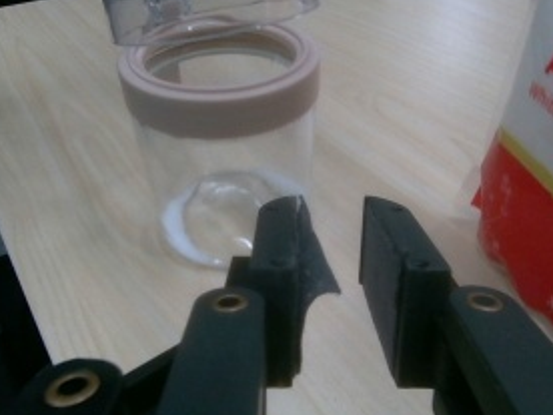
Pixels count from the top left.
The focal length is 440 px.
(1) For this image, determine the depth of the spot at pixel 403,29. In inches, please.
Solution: 16.4
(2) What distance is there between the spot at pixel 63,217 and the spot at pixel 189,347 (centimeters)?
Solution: 20.7
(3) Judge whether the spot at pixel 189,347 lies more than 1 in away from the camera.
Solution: yes
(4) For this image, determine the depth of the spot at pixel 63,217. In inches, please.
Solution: 9.4
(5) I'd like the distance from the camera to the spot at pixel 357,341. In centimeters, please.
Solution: 18.2
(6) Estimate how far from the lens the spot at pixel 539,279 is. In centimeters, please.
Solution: 17.1
